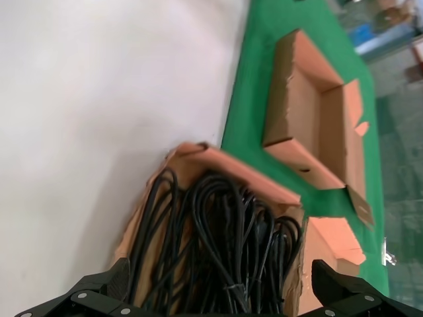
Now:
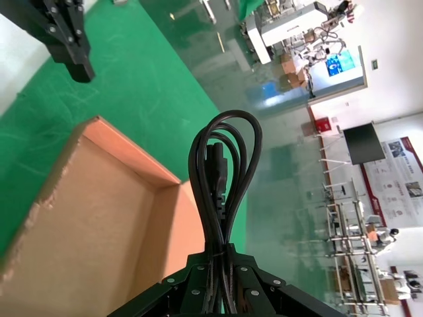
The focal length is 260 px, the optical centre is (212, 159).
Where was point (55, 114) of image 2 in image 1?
[266, 31]
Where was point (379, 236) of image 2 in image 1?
out of view
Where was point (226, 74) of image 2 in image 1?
hidden
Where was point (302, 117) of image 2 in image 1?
[405, 61]
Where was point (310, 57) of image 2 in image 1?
out of view
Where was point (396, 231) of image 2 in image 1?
out of view
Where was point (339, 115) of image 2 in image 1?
out of view
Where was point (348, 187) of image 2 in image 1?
out of view
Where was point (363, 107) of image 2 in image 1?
out of view
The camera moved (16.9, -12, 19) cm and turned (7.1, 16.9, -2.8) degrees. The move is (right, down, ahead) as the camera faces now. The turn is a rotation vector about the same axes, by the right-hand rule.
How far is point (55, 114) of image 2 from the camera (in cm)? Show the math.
In image 1: (266, 31)
Lens distortion: small
Without the rotation = (266, 31) rotated by (-7.1, -16.9, 2.8) degrees = (193, 72)
Disparity in x = 193 - 55 = 138 px
Pixels from centre = 193 - 212 = -19 px
Depth = (focal length * move right - pixels from centre * move ahead) / disparity = (260 * 16.9 - (-19) * 19) / 138 = (4394 - (-361)) / 138 = 4755 / 138 = 34.5 cm
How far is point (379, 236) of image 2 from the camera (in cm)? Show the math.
In image 1: out of view, so can't triangulate
Depth: about 454.9 cm
